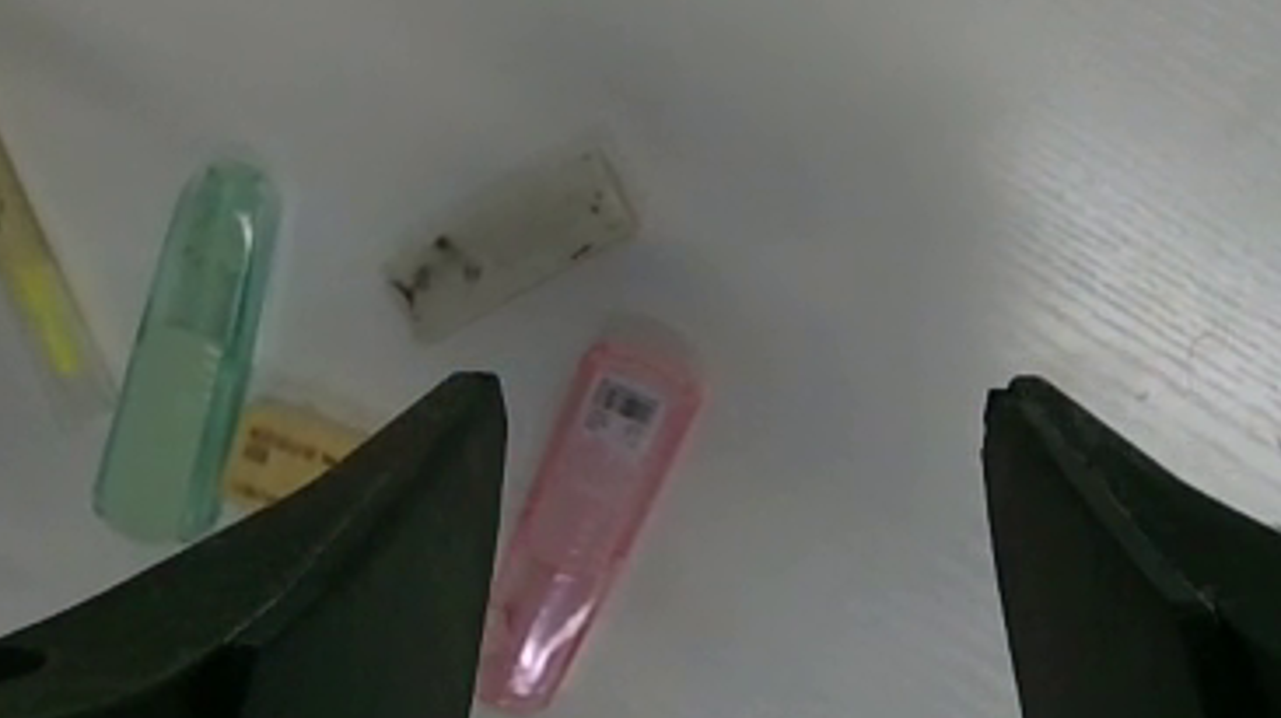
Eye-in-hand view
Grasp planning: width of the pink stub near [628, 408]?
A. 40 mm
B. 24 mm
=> B. 24 mm
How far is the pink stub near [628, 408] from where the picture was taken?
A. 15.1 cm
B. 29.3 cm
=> B. 29.3 cm
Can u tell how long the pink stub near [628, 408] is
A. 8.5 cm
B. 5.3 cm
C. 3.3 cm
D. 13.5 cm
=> A. 8.5 cm
